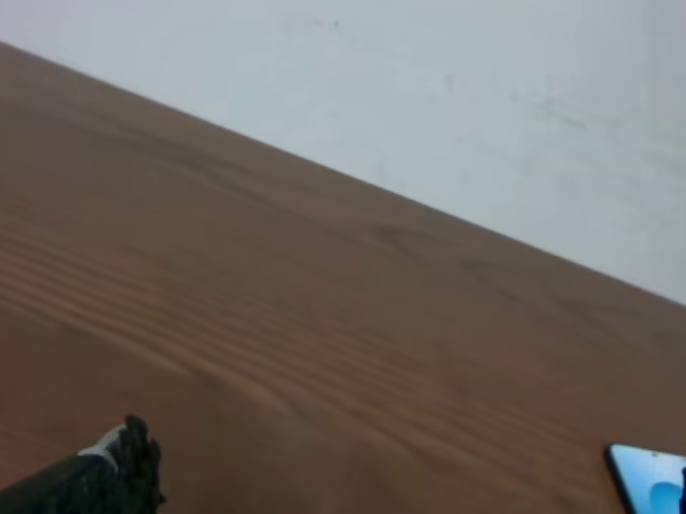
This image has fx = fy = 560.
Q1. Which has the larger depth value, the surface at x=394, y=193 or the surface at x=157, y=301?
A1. The surface at x=394, y=193 is the farther one.

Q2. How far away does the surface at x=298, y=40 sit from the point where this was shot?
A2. 0.578 m, roughly.

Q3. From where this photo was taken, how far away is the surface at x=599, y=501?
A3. 0.317 m, roughly.

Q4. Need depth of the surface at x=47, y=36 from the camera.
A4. About 0.643 m from the camera.

